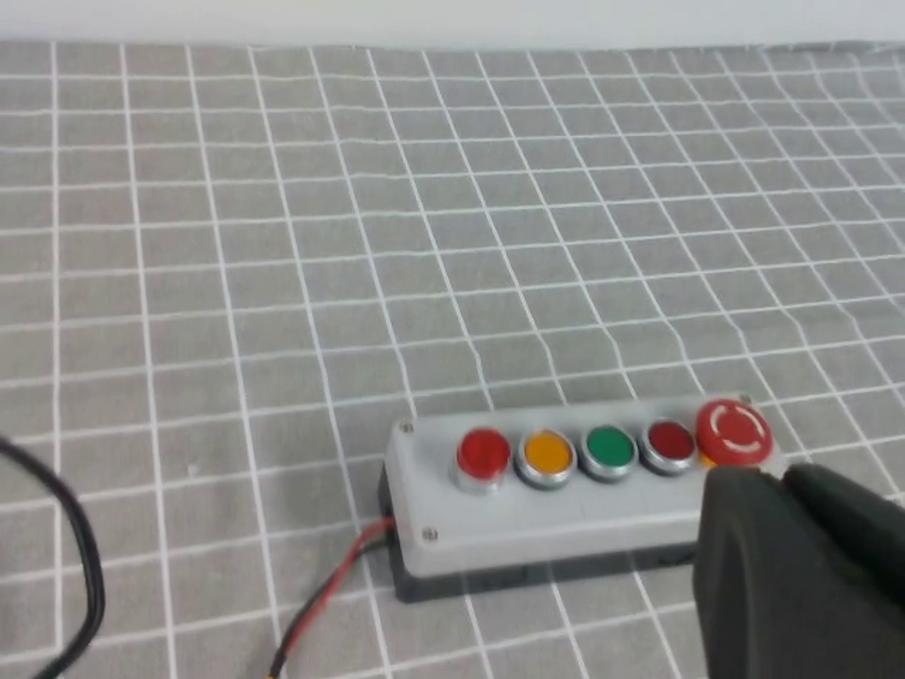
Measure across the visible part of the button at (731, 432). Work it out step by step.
Real span: about 3.9 cm
Endpoints: (696, 432), (771, 432)
Apparent span = 771 - 696 = 75 px
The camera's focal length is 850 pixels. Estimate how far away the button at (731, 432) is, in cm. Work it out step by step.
Distance = focal length * real span / apparent span = 850 * 3.9 / 75 = 44.2 cm
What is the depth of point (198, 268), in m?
0.555
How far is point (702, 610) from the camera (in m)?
0.116
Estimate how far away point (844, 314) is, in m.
0.632
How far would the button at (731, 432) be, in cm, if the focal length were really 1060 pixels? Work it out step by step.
Distance = focal length * real span / apparent span = 1060 * 3.9 / 75 = 55.1 cm
